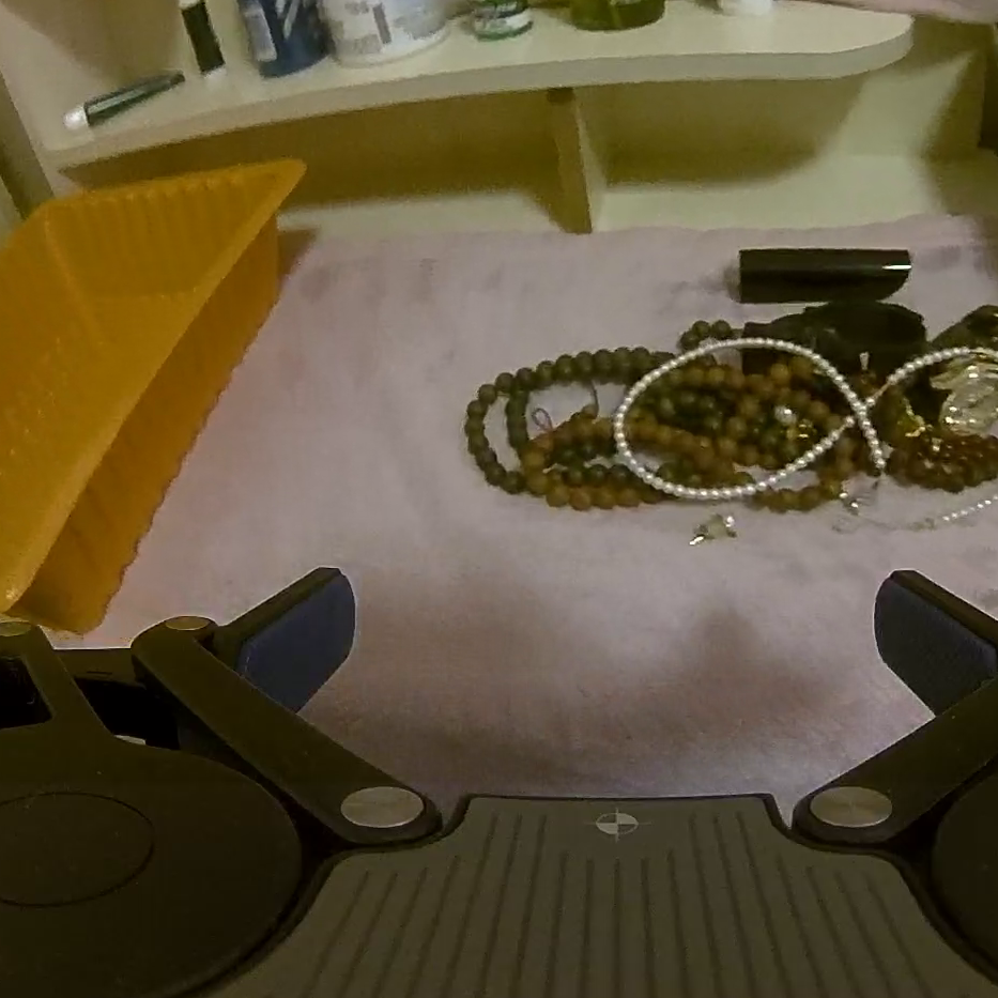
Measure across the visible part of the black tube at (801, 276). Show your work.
Physical span ≈ 7.6 cm
Edges: (738, 276), (908, 276)
Span in pixels = 908 - 738 = 170 px
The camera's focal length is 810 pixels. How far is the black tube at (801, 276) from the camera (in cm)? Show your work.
Distance from the camera = focal length × physical span / span in pixels = 810 × 7.6 / 170 = 36.2 cm
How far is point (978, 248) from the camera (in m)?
0.361
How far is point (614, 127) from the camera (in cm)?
46.2
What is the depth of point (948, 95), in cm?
42.1
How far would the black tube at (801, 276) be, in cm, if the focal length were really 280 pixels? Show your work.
Distance from the camera = focal length × physical span / span in pixels = 280 × 7.6 / 170 = 12.5 cm
